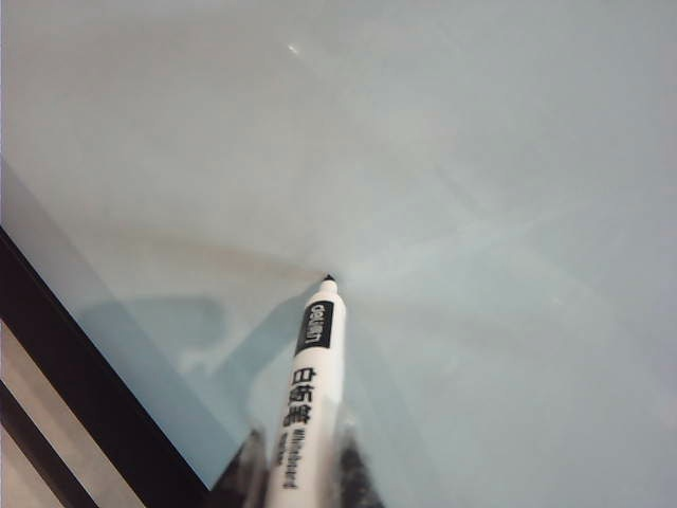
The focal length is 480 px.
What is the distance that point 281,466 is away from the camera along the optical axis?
3.30 inches

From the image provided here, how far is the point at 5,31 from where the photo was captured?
189mm
